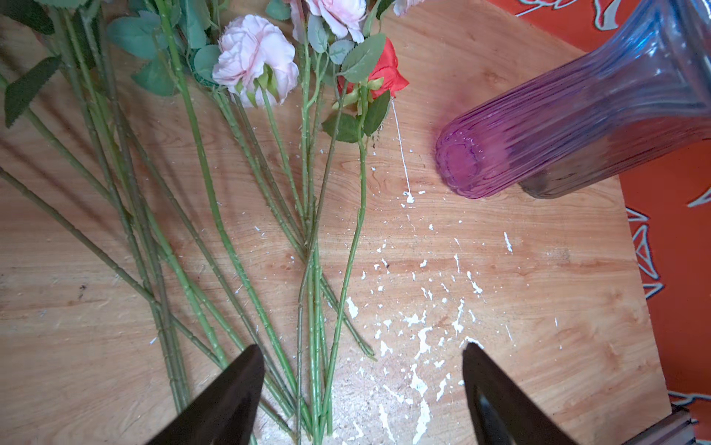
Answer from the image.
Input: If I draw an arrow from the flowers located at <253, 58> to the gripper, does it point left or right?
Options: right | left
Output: right
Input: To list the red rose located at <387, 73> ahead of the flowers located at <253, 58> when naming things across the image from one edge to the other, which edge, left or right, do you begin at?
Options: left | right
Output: right
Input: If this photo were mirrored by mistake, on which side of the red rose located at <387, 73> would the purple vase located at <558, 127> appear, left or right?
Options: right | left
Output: left
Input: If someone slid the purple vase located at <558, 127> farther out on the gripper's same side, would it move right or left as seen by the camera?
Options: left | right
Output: right
